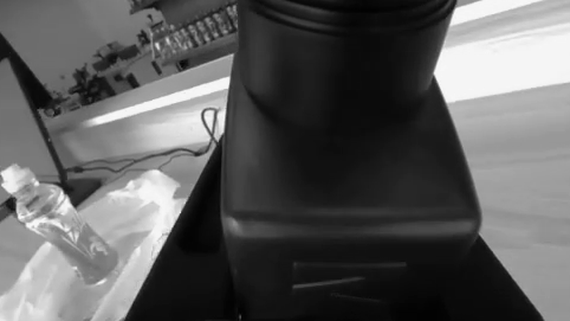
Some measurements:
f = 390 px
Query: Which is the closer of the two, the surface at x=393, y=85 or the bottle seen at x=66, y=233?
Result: It looks like the surface at x=393, y=85 is nearer.
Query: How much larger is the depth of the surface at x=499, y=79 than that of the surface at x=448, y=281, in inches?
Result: By about 16.9 in.
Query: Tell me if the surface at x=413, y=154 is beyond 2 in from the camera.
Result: Yes
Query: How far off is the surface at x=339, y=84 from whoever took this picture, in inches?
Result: It's 2.4 in away.
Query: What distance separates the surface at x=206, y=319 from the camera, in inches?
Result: Maybe 2.7 in.
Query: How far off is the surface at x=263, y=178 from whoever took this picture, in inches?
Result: 2.5 in.
